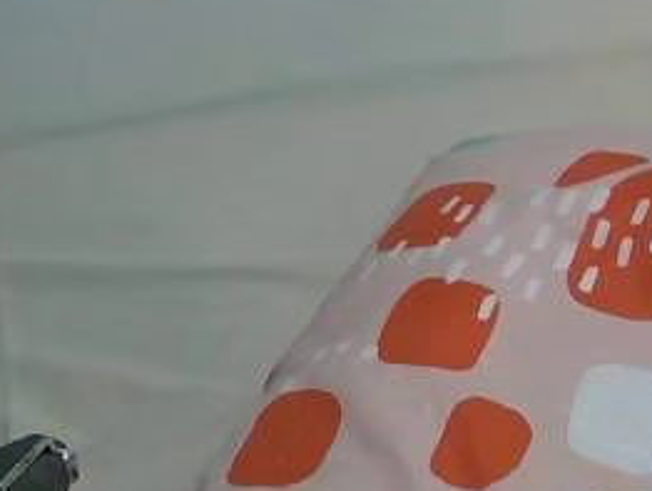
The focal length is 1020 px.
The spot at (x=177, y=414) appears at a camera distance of 27.1 inches.
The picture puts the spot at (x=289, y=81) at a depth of 39.3 inches.
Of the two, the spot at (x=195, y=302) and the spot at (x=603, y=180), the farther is the spot at (x=195, y=302).
